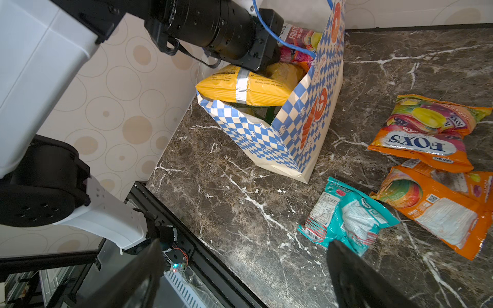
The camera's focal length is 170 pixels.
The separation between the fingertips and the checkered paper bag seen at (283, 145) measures 16.9cm.
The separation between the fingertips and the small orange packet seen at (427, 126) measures 42.3cm.
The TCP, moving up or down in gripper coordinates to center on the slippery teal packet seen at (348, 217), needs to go 16.3cm down.
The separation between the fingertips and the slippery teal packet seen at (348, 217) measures 31.3cm.
